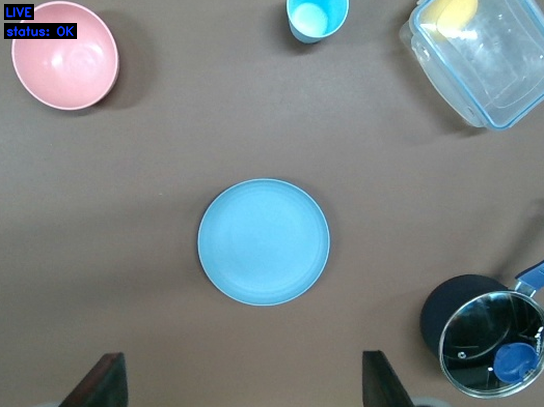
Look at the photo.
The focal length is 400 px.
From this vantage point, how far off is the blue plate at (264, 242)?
625 mm
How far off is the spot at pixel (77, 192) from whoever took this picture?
605 mm
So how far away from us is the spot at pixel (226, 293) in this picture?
626 mm
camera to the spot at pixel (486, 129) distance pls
604 mm
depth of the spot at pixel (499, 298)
586 mm
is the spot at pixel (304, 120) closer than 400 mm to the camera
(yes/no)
no
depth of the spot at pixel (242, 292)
632 mm
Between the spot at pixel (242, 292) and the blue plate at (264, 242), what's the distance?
88 mm
